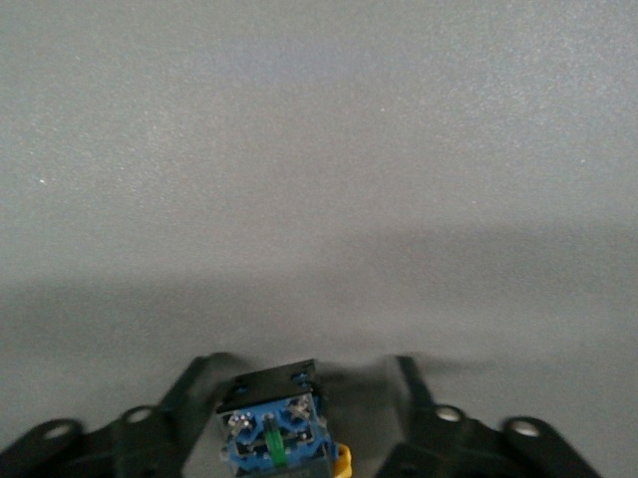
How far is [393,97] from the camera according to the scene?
14.1 cm

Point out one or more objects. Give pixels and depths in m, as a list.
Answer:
- yellow-capped black-blue button (274, 427): 0.132 m

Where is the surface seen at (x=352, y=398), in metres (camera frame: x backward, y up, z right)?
(-0.155, -0.064, 0.012)

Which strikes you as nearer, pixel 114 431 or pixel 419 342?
pixel 114 431

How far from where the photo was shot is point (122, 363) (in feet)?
0.504

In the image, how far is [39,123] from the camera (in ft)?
0.469

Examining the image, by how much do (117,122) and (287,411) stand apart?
12.2 centimetres

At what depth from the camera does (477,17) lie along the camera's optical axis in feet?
0.453

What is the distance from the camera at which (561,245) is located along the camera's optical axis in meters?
0.147

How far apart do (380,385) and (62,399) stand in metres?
0.129

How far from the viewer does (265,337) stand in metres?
0.152

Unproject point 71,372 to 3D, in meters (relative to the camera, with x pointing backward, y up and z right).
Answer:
(-0.154, -0.054, -0.101)

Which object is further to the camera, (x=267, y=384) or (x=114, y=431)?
(x=267, y=384)

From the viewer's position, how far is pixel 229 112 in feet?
0.467

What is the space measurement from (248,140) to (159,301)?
0.234ft

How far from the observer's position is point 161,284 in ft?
0.492
